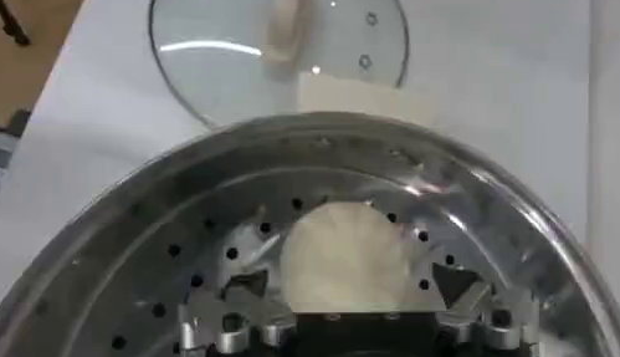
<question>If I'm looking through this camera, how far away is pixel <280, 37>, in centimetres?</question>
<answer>41.2 centimetres</answer>
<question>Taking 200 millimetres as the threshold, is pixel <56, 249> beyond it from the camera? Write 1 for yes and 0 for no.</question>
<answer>0</answer>
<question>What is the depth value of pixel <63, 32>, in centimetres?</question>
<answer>116.1 centimetres</answer>
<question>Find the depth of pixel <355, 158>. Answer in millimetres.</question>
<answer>240 millimetres</answer>
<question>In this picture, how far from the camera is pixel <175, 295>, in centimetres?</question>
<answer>23.2 centimetres</answer>
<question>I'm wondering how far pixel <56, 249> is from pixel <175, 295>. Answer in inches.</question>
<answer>3.3 inches</answer>
